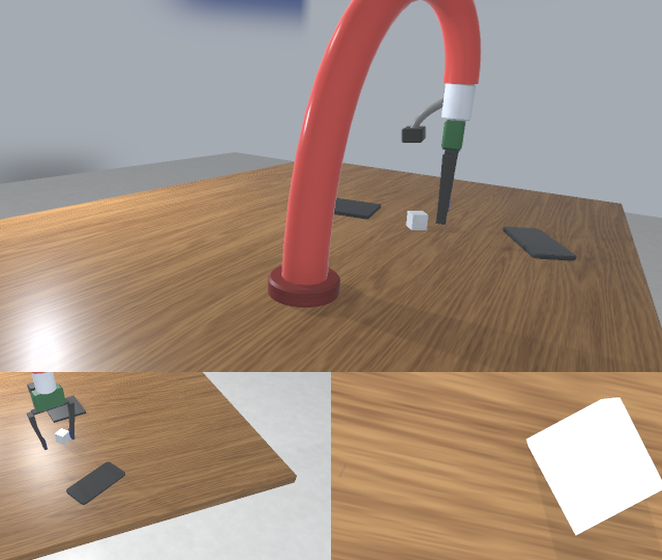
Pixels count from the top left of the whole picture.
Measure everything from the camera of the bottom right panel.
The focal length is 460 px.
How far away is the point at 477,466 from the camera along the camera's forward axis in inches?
6.52

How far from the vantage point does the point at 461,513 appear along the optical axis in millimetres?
168

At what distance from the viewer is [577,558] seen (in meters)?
0.168

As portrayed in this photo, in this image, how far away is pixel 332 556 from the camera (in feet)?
0.564

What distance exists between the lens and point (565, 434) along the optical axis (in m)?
0.133

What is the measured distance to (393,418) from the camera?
165 mm

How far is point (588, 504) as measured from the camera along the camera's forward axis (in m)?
0.135

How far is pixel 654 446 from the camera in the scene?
162 mm

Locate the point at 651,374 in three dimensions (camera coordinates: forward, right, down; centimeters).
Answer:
(15.9, 5.4, -3.2)

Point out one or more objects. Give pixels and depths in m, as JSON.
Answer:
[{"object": "cube", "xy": [595, 463], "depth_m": 0.134}]
